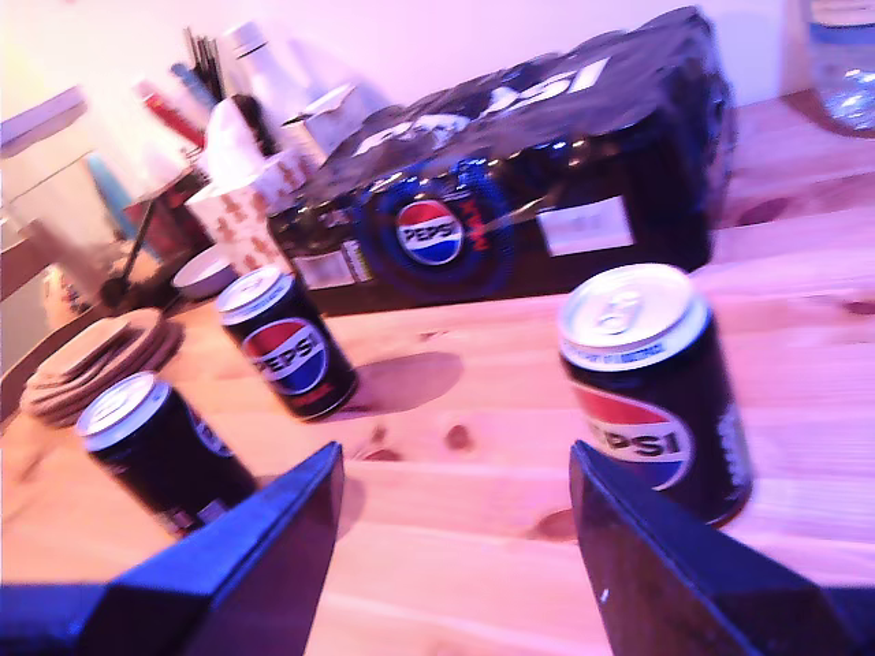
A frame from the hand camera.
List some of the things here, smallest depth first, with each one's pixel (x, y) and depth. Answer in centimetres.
- black pepsi can: [641, 356], 23.3 cm
- black pepsi can: [140, 429], 37.1 cm
- black pepsi multipack: [547, 174], 43.2 cm
- black pepsi can: [268, 312], 44.0 cm
- brown coaster: [52, 410], 68.3 cm
- brown coaster: [73, 358], 70.8 cm
- tissue box: [235, 219], 73.8 cm
- brown coaster: [149, 325], 74.0 cm
- red pen: [149, 94], 74.6 cm
- brown coaster: [171, 336], 74.7 cm
- white bottle: [280, 97], 76.5 cm

